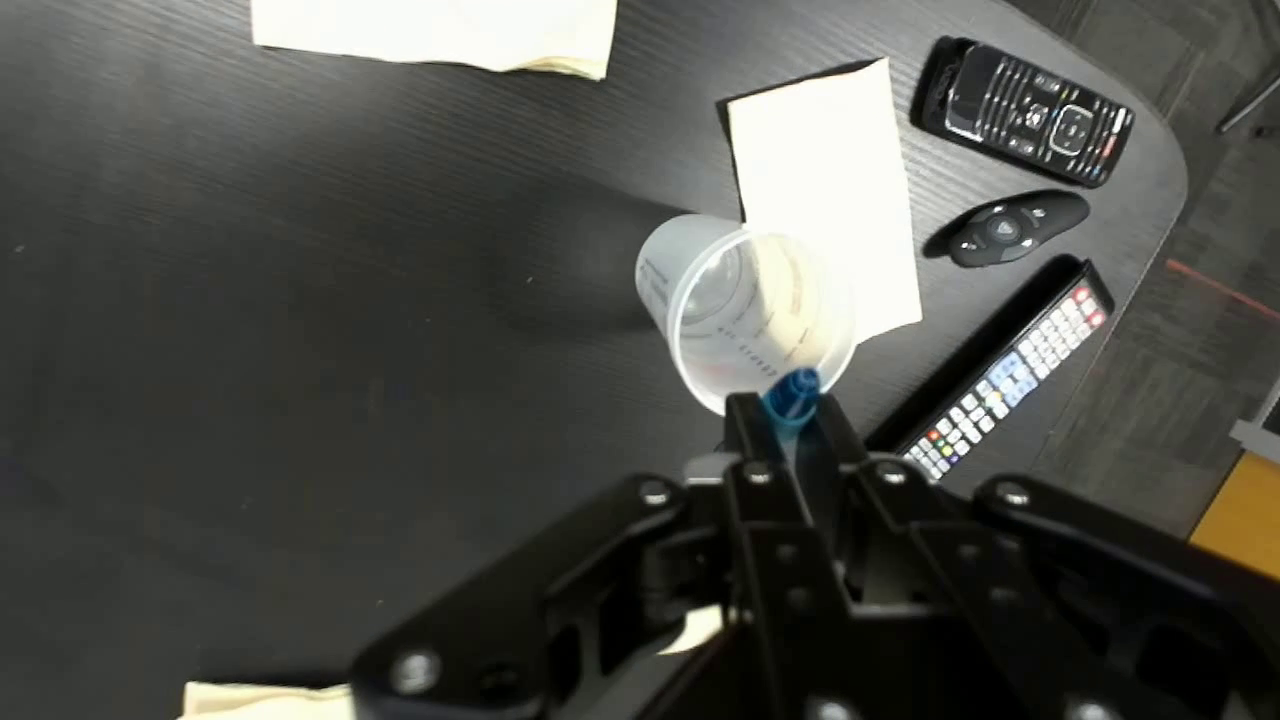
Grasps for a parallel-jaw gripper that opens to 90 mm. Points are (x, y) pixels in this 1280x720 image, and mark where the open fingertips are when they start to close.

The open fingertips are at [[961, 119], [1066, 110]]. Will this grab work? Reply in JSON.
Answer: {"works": false, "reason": "too_narrow"}

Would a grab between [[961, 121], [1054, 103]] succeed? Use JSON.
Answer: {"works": false, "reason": "too_narrow"}

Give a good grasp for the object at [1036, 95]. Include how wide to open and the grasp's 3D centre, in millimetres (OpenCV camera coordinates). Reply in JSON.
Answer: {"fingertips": [[995, 177], [1036, 48]], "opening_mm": 75, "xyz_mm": [224, -150, 445]}

